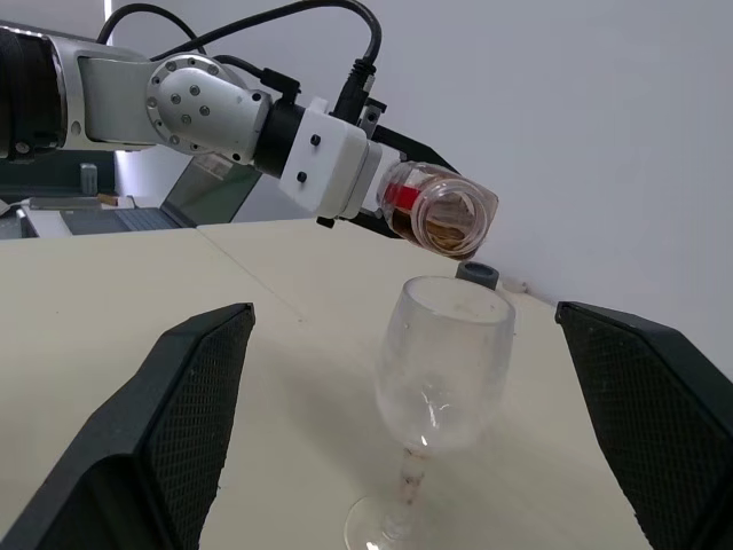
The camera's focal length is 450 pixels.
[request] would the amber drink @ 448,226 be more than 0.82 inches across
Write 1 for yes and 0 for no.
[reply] 1
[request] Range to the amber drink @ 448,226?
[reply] around 9.4 inches
